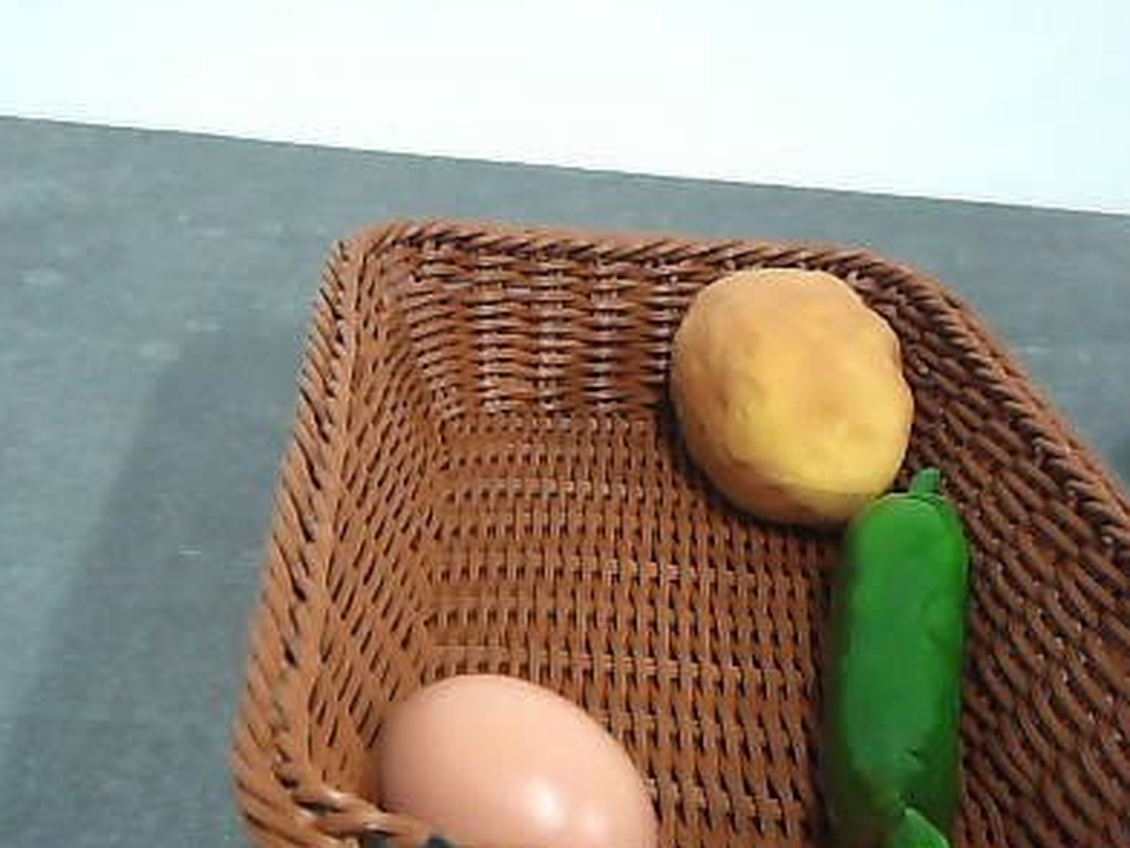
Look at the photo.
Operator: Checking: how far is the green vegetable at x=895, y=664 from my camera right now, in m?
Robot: Around 0.291 m.
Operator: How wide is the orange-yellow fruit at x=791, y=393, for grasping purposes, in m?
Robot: Around 0.068 m.
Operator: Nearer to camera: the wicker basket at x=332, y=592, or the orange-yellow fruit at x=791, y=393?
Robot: The wicker basket.
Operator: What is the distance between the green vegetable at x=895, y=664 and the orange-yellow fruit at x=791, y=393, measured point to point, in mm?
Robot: Around 92 mm.
